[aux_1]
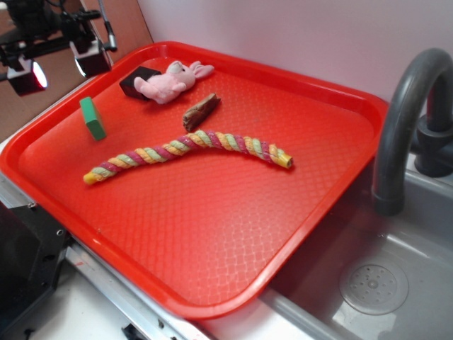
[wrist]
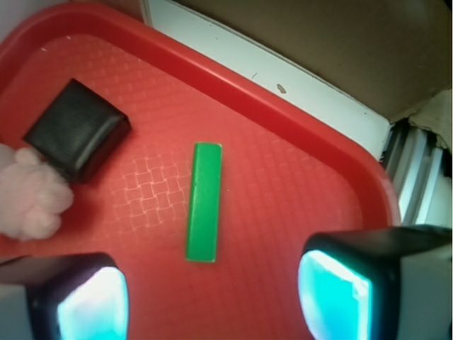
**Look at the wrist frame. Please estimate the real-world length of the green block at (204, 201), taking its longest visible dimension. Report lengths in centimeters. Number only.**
6.4

